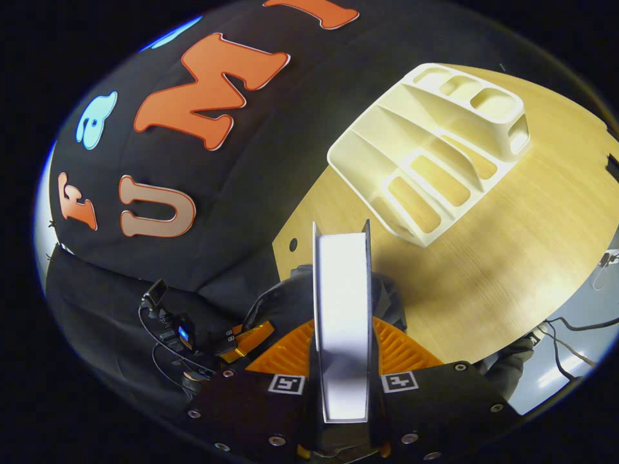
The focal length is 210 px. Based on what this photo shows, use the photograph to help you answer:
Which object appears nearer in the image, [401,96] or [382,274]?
[401,96]

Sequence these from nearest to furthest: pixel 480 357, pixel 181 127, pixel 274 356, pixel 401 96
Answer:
pixel 274 356
pixel 480 357
pixel 401 96
pixel 181 127

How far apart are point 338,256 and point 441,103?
1.250 feet

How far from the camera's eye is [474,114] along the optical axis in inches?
7.42

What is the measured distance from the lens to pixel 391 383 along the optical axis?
5.6 cm

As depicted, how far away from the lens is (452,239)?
320 mm

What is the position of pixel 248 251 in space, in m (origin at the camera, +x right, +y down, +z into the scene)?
(-0.286, 0.098, 0.937)

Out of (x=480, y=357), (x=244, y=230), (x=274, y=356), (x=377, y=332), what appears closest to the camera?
(x=274, y=356)

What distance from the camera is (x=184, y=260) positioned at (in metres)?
0.802

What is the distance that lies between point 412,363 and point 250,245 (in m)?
0.899

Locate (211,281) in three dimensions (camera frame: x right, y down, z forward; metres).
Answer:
(-0.529, 0.290, 0.995)

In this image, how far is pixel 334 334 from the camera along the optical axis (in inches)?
4.65

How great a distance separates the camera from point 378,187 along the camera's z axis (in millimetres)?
461

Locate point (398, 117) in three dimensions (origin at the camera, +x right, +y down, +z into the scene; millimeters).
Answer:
(159, -249, 309)

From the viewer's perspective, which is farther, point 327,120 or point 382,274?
point 327,120

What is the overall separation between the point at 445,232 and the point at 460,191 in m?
0.103

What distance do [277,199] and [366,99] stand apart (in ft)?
1.629

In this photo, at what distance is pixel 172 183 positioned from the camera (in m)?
0.513

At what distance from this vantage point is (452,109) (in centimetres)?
24.1

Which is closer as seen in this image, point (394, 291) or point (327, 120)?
point (394, 291)

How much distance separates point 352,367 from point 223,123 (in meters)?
0.592

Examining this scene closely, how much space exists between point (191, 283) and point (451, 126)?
4.162ft

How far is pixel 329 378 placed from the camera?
10.7cm
